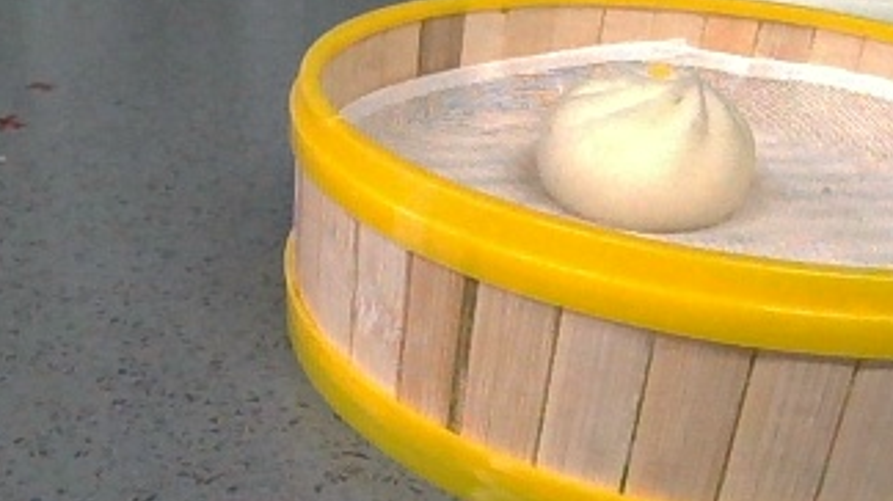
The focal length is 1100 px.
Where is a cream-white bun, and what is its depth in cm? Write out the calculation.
Pixel: (649, 152)
Edges: (541, 150), (753, 150)
Size in the image = 753 - 541 = 212 px
True size ≈ 5.5 cm
Depth = focal length × true size / size in the image = 1100 × 5.5 / 212 = 28.5 cm
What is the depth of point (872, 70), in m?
0.348
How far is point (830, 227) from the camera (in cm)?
29.8
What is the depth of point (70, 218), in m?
0.352
